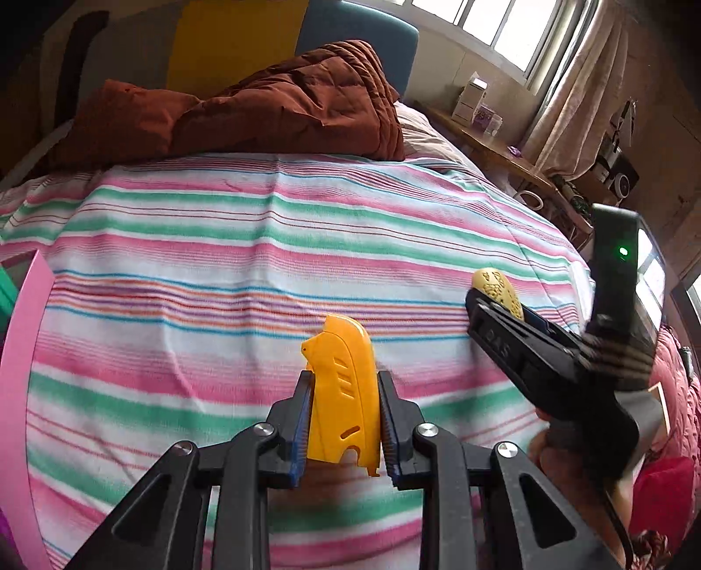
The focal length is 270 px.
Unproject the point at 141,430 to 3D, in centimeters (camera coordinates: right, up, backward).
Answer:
(-9.7, -6.0, -9.1)

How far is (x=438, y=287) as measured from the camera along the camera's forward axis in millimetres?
213

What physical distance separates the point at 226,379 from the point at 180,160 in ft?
0.815

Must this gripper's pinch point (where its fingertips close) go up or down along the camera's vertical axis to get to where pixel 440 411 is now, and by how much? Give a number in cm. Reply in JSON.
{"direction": "down", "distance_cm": 2.9}

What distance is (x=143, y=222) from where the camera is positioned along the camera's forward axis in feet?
0.536

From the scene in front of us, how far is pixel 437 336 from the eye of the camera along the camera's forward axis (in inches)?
7.18

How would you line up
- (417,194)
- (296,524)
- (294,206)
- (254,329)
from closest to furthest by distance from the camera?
(296,524)
(254,329)
(294,206)
(417,194)

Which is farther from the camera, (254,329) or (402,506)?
(254,329)

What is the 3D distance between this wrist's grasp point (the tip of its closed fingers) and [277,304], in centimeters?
6.0

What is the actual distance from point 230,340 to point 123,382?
67 millimetres

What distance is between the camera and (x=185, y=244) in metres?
0.164

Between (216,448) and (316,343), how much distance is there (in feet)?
0.191

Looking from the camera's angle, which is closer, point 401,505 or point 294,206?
point 401,505

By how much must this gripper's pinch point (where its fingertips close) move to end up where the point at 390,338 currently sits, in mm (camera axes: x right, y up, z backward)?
(29, 14, -39)

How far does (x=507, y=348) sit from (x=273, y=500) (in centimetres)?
13.2

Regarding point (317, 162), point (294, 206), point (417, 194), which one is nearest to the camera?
point (294, 206)

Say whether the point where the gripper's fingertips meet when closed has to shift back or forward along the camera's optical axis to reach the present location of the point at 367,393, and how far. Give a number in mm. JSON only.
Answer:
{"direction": "back", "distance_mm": 34}

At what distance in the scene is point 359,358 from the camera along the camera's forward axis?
103 millimetres

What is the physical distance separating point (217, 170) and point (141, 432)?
0.241 metres

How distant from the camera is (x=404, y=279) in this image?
20.6cm

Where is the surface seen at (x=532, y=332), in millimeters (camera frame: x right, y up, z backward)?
(103, -14, -120)

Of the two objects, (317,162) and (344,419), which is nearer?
(344,419)

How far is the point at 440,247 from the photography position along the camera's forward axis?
9.76 inches

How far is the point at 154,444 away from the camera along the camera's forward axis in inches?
3.55

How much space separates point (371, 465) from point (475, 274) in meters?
0.183

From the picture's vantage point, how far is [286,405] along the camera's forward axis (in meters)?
0.089

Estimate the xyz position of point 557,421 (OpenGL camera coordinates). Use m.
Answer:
(0.094, -0.051, -0.083)
